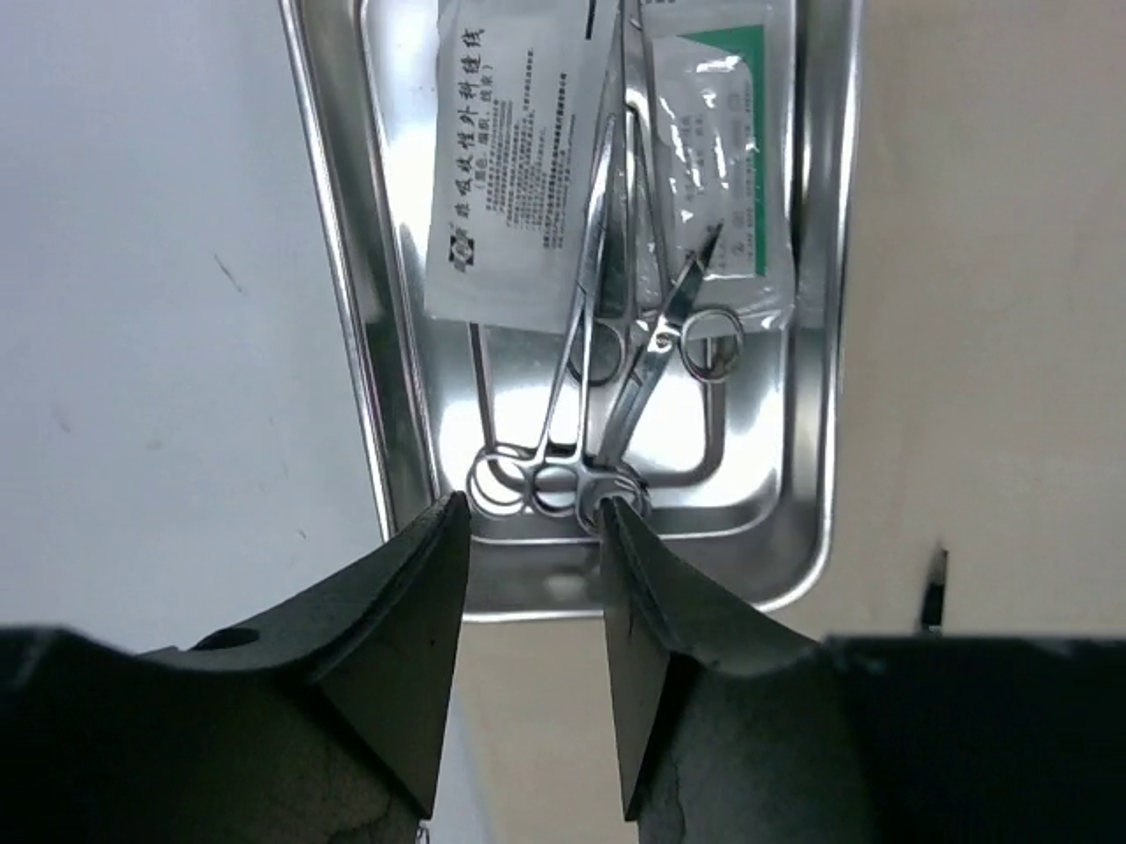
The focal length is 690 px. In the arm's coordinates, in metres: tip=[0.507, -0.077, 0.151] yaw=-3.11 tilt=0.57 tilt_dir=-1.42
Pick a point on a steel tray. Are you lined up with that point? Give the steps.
Steel tray: pixel (373, 352)
Where the gripper would land: (574, 376)
Gap right in the picture ≈ -0.065 m
Gap up in the picture ≈ 0.014 m
Picture right, in the arm's axes = (cos(yaw), sin(yaw)) = (cos(-3.11), sin(-3.11)) = (-1.000, -0.032)
Picture up, in the arm's axes = (-sin(yaw), cos(yaw)) = (0.032, -1.000)
Move = gap right · picture right + gap up · picture up = -0.065 · (-1.000, -0.032) + 0.014 · (0.032, -1.000) = (0.065, -0.012) m
New position = tip + move = (0.507, -0.077) + (0.065, -0.012) = (0.572, -0.089) m
Length of the move = √(0.065² + (-0.012)²) = 0.066 m
Lined up (within 0.02 m)? 0.066 ≥ 0.02, so no
